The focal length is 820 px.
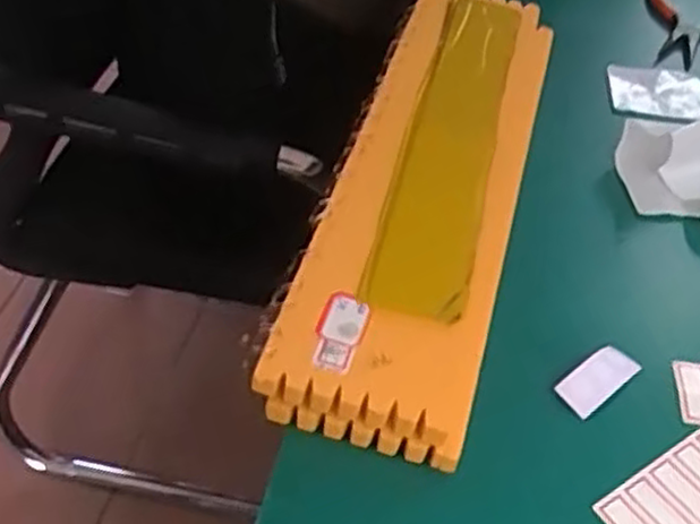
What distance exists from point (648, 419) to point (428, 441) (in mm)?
103

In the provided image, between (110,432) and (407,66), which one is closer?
(407,66)

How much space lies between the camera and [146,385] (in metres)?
1.329

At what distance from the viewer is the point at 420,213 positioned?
392 millimetres

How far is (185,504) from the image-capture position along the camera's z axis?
3.661 feet

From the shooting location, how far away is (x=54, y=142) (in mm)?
726

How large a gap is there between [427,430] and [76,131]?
501mm

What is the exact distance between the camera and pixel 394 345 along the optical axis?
34.2 cm

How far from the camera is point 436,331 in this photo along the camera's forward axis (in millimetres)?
349

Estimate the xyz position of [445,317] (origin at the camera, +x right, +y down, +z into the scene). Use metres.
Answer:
(0.042, 0.024, 0.354)

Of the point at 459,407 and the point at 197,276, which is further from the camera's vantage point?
the point at 197,276

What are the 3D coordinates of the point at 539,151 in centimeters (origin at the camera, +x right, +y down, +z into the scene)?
(11.0, -6.4, 47.1)

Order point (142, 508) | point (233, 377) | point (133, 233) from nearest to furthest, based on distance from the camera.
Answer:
point (133, 233), point (142, 508), point (233, 377)

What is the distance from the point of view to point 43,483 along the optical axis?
43.64 inches

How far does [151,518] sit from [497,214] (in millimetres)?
854

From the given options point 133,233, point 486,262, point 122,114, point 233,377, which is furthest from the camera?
point 233,377

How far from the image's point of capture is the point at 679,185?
0.472 m

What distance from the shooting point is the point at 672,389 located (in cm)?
36.6

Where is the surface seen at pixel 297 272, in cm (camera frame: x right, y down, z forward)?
(-2.3, 0.5, 36.1)

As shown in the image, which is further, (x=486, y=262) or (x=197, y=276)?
(x=197, y=276)

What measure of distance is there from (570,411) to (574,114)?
0.223 meters

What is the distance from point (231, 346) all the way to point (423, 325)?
989 millimetres

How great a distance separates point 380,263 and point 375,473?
0.093 meters
